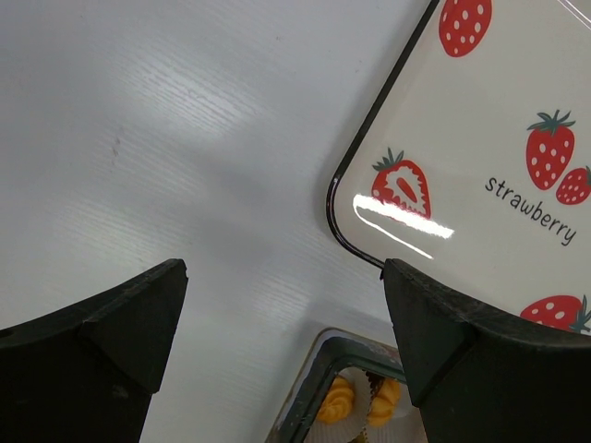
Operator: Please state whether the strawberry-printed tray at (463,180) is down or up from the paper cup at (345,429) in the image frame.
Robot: up
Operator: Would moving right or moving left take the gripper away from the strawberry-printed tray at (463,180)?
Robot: left
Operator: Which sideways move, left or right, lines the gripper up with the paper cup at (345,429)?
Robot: right
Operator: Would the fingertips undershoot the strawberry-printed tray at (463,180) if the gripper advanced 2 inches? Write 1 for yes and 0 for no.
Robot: 1
